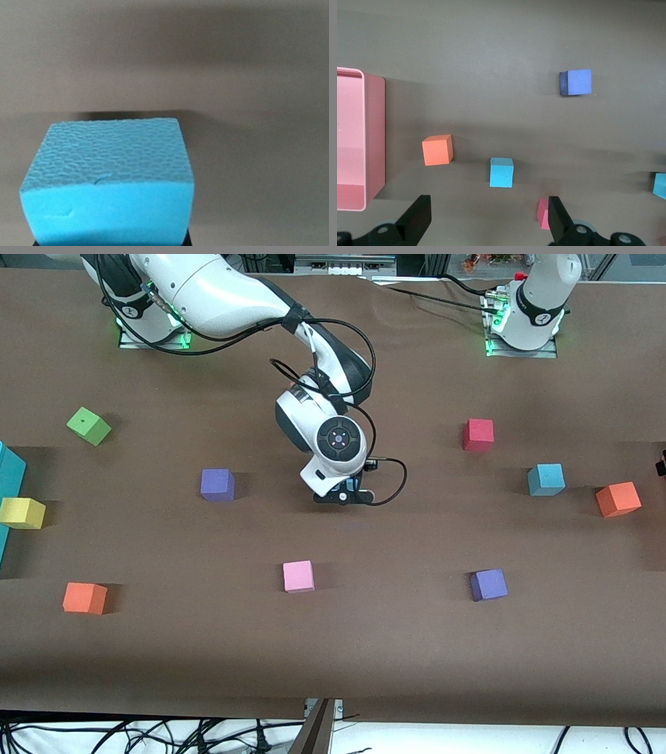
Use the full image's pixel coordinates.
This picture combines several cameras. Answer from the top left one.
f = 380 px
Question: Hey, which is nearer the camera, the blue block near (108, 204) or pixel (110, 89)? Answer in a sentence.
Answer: Between pixel (110, 89) and the blue block near (108, 204), the nearer to the camera turns out to be the blue block near (108, 204).

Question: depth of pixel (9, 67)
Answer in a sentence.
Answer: The camera's distance to pixel (9, 67) comes out to 19.3 cm.

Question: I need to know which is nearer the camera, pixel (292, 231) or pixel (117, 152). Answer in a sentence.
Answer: Of pixel (117, 152) and pixel (292, 231), the one nearer the lens is pixel (117, 152).

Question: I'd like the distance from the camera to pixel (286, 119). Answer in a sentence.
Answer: Looking through the camera, pixel (286, 119) is about 20.5 cm away.

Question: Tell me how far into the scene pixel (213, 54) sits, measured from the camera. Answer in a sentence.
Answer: The depth of pixel (213, 54) is 19.1 cm.

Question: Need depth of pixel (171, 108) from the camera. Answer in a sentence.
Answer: In this image, the depth of pixel (171, 108) is roughly 20.3 cm.

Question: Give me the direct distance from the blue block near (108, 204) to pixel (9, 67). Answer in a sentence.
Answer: Going straight from the blue block near (108, 204) to pixel (9, 67) covers 10.7 cm.

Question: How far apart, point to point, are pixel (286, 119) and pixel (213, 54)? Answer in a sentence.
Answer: As the crow flies, pixel (286, 119) to pixel (213, 54) is 5.4 cm.

